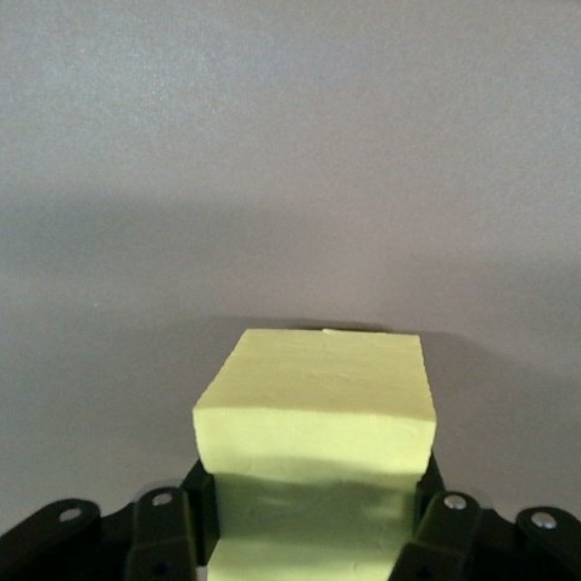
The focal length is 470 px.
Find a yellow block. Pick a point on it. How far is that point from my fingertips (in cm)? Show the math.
Where the fingertips would meet: pixel (321, 472), depth: about 16.4 cm
Yellow block: pixel (316, 422), depth: about 11.9 cm
Ahead = object depth - fingertip depth = 11.9 - 16.4 = -4.5 cm
Right of the fingertips: about 0.2 cm
Down from the fingertips: about -3.0 cm
Straight-line distance = sqrt(ahead^2 + right^2 + down^2) = sqrt((-4.5)^2 + 0.2^2 + (-3.0)^2) = 5.4 cm
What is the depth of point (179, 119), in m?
0.187
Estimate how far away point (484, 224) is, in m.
0.187
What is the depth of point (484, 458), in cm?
21.0
